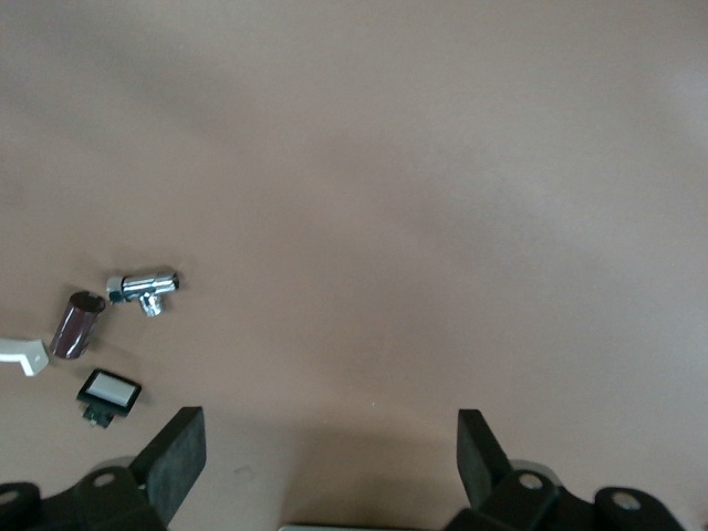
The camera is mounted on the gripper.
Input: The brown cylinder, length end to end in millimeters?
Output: 67
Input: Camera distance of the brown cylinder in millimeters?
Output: 381
